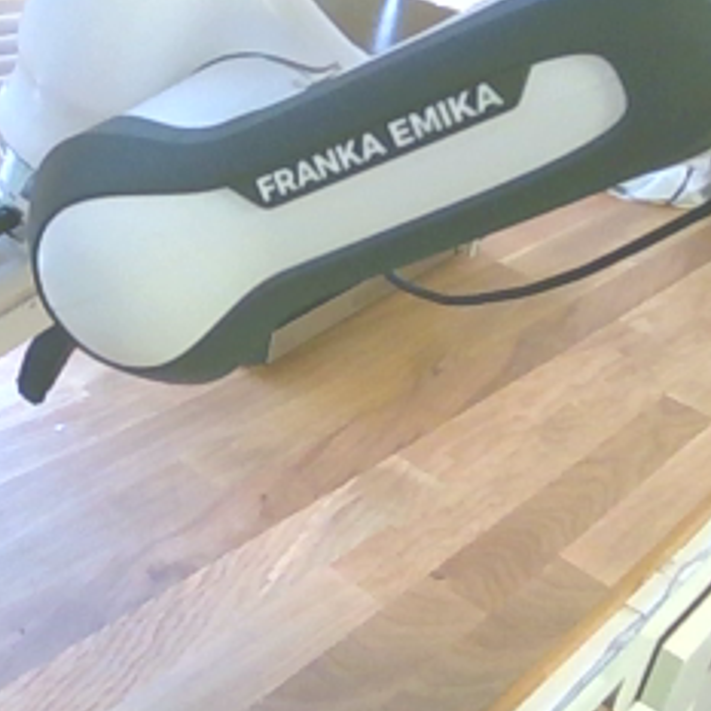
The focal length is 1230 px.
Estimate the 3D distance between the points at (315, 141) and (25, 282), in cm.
24.0
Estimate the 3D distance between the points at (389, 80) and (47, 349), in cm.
39.1
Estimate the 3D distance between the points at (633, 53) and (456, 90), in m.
0.049
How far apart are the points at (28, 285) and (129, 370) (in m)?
0.166
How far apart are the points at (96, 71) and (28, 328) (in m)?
0.172
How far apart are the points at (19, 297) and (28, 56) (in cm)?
13.1
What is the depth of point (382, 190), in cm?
36.7
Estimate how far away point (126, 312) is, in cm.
41.0
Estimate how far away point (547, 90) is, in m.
0.338
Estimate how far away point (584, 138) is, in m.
0.340
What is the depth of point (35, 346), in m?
0.706
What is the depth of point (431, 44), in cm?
35.6
